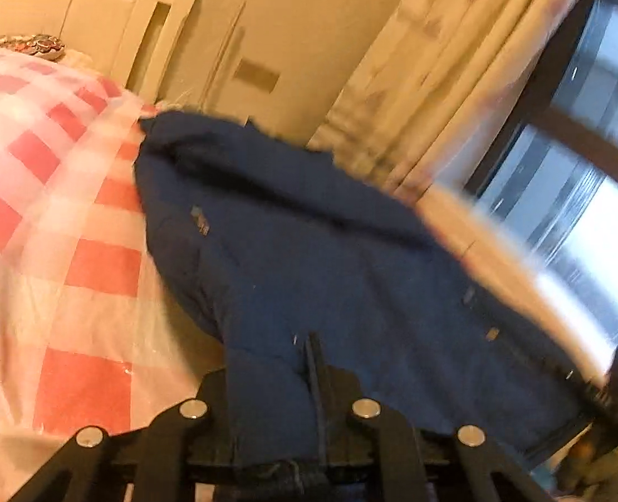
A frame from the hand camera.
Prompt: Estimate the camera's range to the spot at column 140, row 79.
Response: 104 centimetres

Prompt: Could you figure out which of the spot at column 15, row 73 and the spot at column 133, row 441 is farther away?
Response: the spot at column 15, row 73

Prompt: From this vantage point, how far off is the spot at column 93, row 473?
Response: 5 centimetres

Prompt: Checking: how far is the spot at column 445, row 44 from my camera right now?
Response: 92 centimetres

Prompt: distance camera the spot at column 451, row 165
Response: 119 centimetres

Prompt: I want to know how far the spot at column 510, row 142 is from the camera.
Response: 113 centimetres

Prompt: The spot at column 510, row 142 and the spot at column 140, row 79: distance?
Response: 142 centimetres

